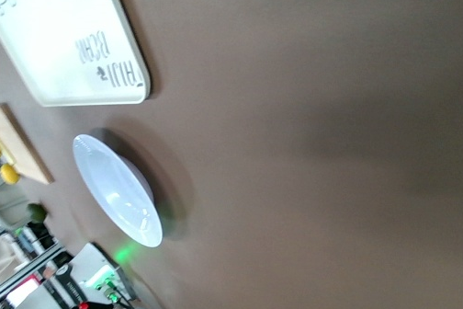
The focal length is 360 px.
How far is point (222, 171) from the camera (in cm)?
39.5
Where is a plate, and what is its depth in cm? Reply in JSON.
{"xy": [116, 188], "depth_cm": 63.7}
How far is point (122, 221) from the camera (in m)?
0.654
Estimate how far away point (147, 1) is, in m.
0.326
